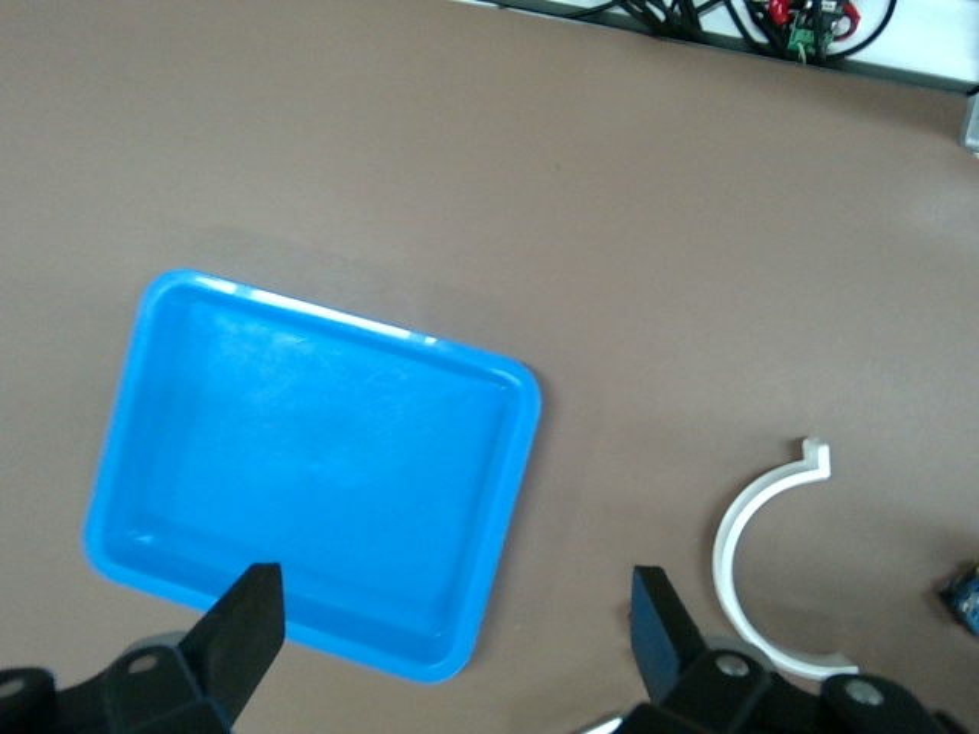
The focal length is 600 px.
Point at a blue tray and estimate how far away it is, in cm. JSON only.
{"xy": [182, 346], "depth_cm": 50.3}
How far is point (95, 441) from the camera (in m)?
0.511
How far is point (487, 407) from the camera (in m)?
0.485
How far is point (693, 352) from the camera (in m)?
0.473
